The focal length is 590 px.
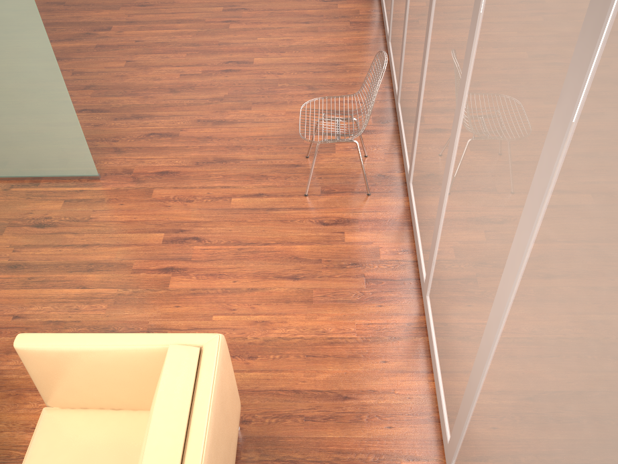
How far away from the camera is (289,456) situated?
280cm

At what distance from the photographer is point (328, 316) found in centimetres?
343

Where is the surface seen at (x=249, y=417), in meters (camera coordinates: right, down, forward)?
(-0.31, 0.95, 2.96)

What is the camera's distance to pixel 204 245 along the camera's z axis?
12.8ft

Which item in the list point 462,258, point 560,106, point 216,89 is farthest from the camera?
point 216,89

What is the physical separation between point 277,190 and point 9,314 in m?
1.93

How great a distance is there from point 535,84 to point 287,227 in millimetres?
2490

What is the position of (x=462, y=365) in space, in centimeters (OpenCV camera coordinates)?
(65, 56, 246)

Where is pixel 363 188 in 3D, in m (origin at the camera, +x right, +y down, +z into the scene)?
(0.39, -0.30, 4.29)

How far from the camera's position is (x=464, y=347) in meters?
2.44

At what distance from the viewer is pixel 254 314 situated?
11.4 ft

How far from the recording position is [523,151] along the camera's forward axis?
1756 millimetres

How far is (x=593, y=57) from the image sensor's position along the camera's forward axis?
1302 mm

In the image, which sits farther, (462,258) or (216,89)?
(216,89)

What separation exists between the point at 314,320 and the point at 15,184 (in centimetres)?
259

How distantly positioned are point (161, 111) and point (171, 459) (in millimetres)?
3713

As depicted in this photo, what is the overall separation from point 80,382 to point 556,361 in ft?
6.29

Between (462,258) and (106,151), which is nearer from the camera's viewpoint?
(462,258)

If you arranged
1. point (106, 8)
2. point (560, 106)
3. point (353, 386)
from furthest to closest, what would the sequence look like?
point (106, 8) → point (353, 386) → point (560, 106)

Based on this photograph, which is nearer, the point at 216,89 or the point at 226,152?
the point at 226,152

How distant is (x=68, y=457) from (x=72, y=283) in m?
1.53

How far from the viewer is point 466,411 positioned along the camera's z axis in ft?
7.71

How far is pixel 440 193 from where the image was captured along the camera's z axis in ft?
9.79
